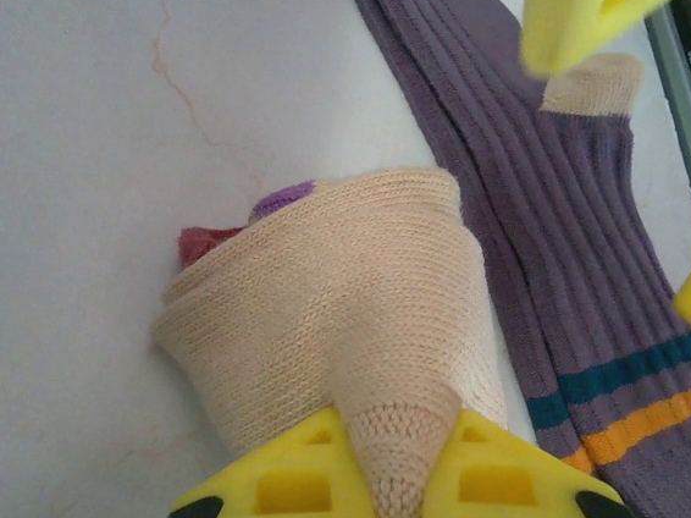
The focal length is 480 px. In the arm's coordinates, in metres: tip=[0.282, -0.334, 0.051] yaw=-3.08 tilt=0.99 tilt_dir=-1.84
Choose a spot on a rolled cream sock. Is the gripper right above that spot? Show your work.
Rolled cream sock: pixel (330, 314)
Spot straight below the gripper: (399, 443)
Gap right in the image: about -0.019 m
Gap up in the image: about 0.020 m
Image right, in the arm's axes = (cos(yaw), sin(yaw)) = (cos(-3.08), sin(-3.08)) = (-0.998, -0.062)
Image up, in the arm's axes = (-sin(yaw), cos(yaw)) = (0.062, -0.998)
Move = gap right * image right + gap up * image up = -0.019 * (-0.998, -0.062) + 0.020 * (0.062, -0.998) = (0.020, -0.019) m
New position = tip + move = (0.282, -0.334) + (0.020, -0.019) = (0.302, -0.353) m
Distance to move = sqrt(0.020^2 + (-0.019)^2) = 0.028 m
Lined up (within 0.02 m)? 0.028 >= 0.02, so no
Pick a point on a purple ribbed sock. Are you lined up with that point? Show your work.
Purple ribbed sock: pixel (586, 253)
Spot straight below the gripper: (399, 443)
Gap right in the image: about 0.092 m
Gap up in the image: about 0.074 m
Image right, in the arm's axes = (cos(yaw), sin(yaw)) = (cos(-3.08), sin(-3.08)) = (-0.998, -0.062)
Image up, in the arm's axes = (-sin(yaw), cos(yaw)) = (0.062, -0.998)
Move = gap right * image right + gap up * image up = 0.092 * (-0.998, -0.062) + 0.074 * (0.062, -0.998) = (-0.087, -0.080) m
New position = tip + move = (0.282, -0.334) + (-0.087, -0.080) = (0.195, -0.414) m
Distance to move = sqrt((-0.087)^2 + (-0.080)^2) = 0.118 m
Lined up (within 0.02 m)? 0.118 >= 0.02, so no
